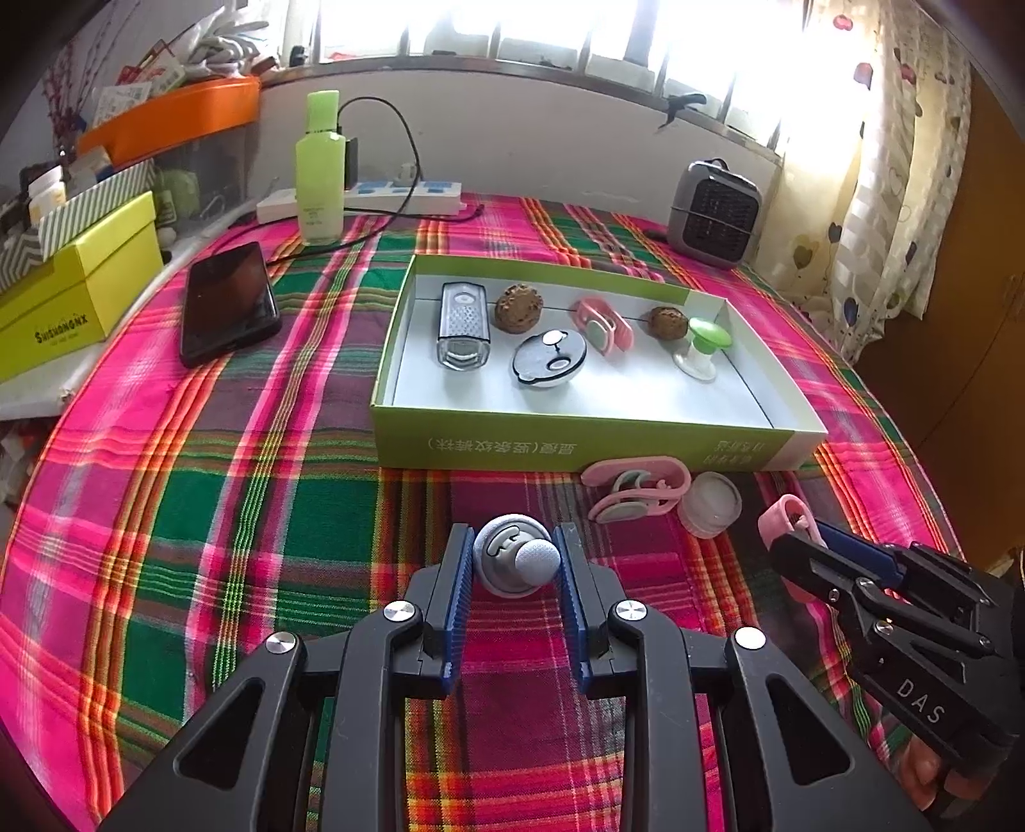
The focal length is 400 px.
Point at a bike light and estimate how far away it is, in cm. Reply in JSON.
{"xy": [463, 324], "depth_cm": 20.1}
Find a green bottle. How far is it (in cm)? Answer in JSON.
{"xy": [319, 170], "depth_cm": 26.0}
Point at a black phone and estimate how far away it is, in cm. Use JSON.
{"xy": [228, 304], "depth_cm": 21.4}
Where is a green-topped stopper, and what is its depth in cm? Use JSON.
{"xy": [703, 349], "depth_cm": 23.4}
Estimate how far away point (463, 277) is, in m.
0.245
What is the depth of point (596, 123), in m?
0.476
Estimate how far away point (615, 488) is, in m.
0.159
